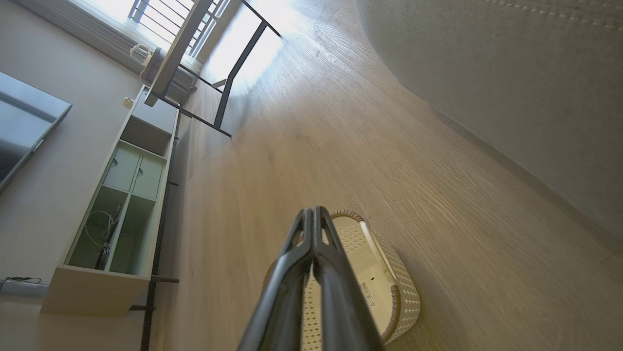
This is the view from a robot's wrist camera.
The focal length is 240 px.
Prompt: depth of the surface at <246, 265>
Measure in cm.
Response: Around 88.4 centimetres

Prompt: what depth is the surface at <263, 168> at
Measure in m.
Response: Around 1.045 metres

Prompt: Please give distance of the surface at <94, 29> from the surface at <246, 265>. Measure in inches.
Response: Around 126.0 inches

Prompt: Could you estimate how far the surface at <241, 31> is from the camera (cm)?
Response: Around 230.4 centimetres

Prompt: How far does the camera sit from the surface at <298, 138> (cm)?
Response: Around 93.0 centimetres

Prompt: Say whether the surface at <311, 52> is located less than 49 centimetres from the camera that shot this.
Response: No

